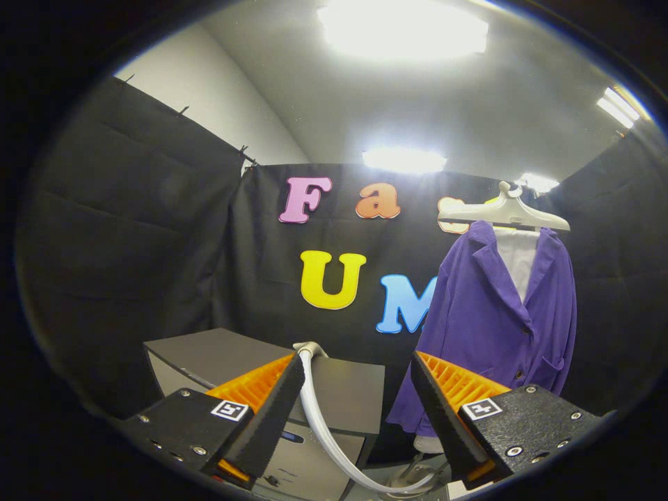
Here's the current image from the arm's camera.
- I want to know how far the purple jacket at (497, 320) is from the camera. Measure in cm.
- approx. 37.3 cm
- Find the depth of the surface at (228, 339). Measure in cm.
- approx. 56.7 cm
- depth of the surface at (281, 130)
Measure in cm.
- approx. 218.6 cm
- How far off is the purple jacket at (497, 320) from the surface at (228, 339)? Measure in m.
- approx. 0.698 m
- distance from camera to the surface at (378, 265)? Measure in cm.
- approx. 107.6 cm
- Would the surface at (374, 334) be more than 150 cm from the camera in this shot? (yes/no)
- no
